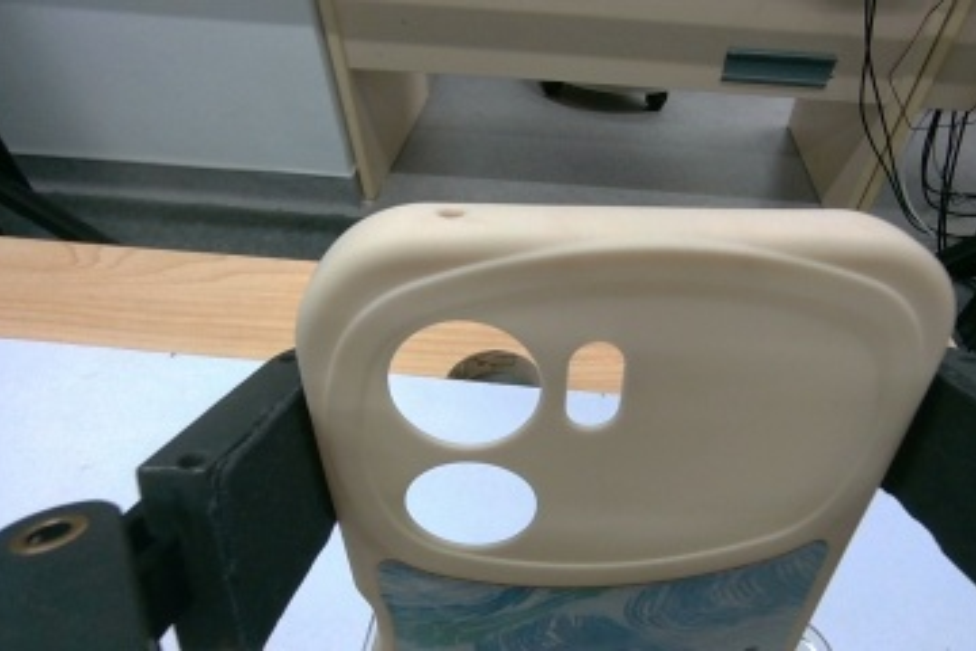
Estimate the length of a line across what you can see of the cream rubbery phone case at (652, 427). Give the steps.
Actual size: about 7.9 cm
Endpoints: (315, 427), (904, 427)
Apparent size = 904 - 315 = 589 px
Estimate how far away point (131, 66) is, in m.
1.244
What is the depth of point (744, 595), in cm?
9.2
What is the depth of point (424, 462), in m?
0.079
